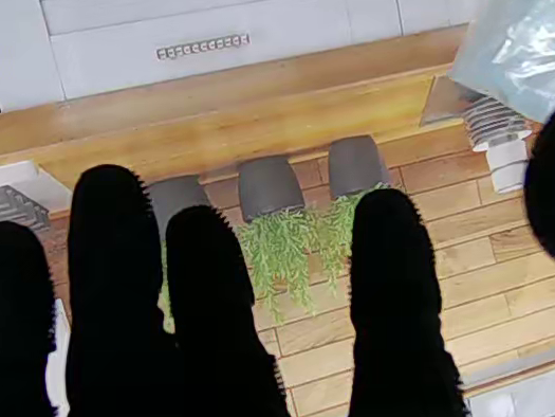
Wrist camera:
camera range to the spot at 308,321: 51.8 cm.
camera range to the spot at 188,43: 48.4 cm.
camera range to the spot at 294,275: 51.6 cm.
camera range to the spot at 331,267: 52.4 cm.
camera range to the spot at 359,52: 52.7 cm.
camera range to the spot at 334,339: 52.4 cm.
